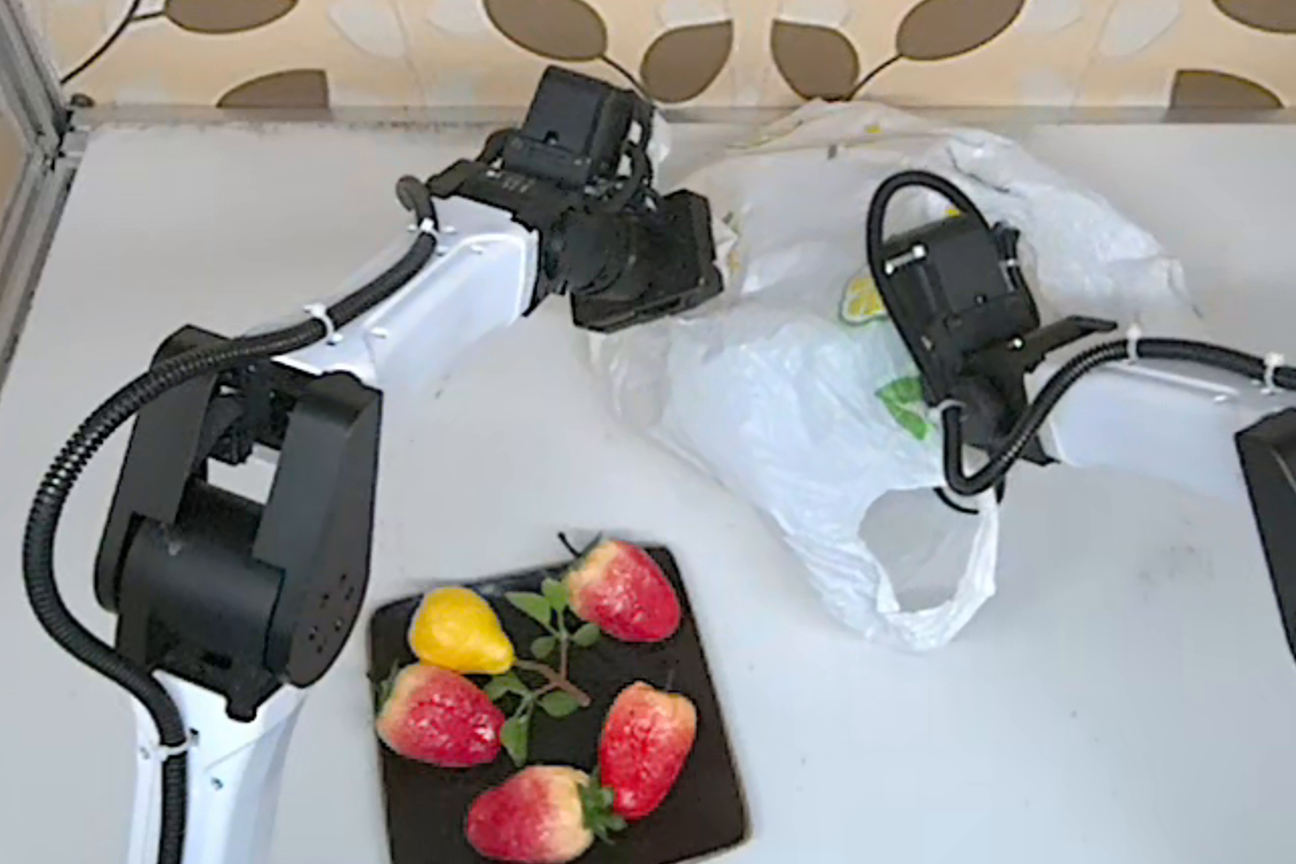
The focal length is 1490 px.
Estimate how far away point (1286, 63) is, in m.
1.220
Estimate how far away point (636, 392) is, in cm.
98.0
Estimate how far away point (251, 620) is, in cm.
57.3
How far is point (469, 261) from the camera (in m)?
0.702
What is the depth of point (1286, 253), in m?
1.136
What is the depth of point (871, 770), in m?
0.893
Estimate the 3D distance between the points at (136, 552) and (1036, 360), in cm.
43.6
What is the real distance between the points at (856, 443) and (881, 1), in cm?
45.0
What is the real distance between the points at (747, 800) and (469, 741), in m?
0.167
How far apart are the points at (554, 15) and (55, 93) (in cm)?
43.5
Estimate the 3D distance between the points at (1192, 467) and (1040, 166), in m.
0.376
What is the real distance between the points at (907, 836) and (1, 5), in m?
0.903
